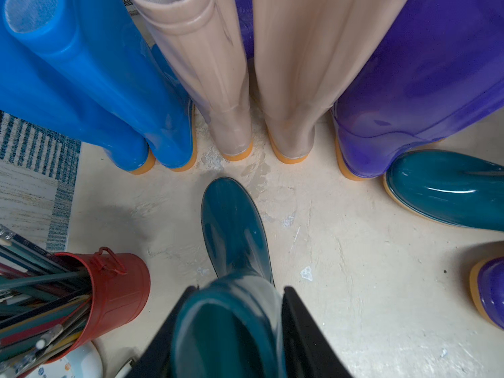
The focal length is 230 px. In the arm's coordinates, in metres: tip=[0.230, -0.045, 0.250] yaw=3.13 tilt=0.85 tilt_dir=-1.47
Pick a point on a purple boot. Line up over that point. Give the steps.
Purple boot: at (479, 39)
Going straight down, the gripper lands at: (263, 275)
Gap right in the image ≈ 0.131 m
Gap up in the image ≈ 0.118 m
Image right, in the arm's axes = (cos(yaw), sin(yaw)) = (cos(3.13), sin(3.13)) = (-1.000, 0.012)
Image up, in the arm's axes = (-sin(yaw), cos(yaw)) = (-0.012, -1.000)
Move = gap right × image right + gap up × image up = 0.131 × (-1.000, 0.012) + 0.118 × (-0.012, -1.000) = (-0.132, -0.116) m
New position = tip + move = (0.230, -0.045) + (-0.132, -0.116) = (0.098, -0.161) m
Distance to move = √((-0.132)² + (-0.116)²) = 0.176 m
Lined up before the move (within 0.02 m)? 0.176 ≥ 0.02, so no
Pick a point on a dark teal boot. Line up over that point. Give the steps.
Dark teal boot: at (452, 187)
Going straight down, the gripper lands at: (263, 275)
Gap right in the image ≈ 0.237 m
Gap up in the image ≈ 0.094 m
Image right, in the arm's axes = (cos(yaw), sin(yaw)) = (cos(3.13), sin(3.13)) = (-1.000, 0.012)
Image up, in the arm's axes = (-sin(yaw), cos(yaw)) = (-0.012, -1.000)
Move = gap right × image right + gap up × image up = 0.237 × (-1.000, 0.012) + 0.094 × (-0.012, -1.000) = (-0.238, -0.091) m
New position = tip + move = (0.230, -0.045) + (-0.238, -0.091) = (-0.008, -0.136) m
Distance to move = √((-0.238)² + (-0.091)²) = 0.255 m
Lined up before the move (within 0.02 m)? 0.255 ≥ 0.02, so no
